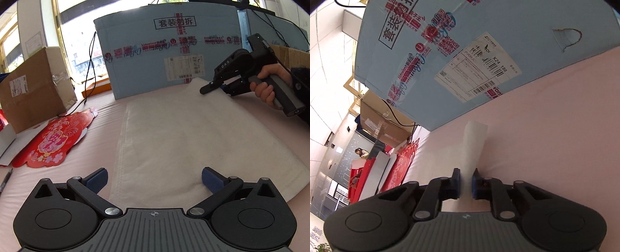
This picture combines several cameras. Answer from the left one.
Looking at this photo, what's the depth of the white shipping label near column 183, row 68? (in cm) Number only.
41.8

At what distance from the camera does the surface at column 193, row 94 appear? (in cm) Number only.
34.7

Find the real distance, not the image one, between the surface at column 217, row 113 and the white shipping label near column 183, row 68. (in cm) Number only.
24.0

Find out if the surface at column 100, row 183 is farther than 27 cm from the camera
No.

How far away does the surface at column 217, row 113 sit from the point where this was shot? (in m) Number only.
0.251

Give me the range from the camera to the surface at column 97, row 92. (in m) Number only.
0.596

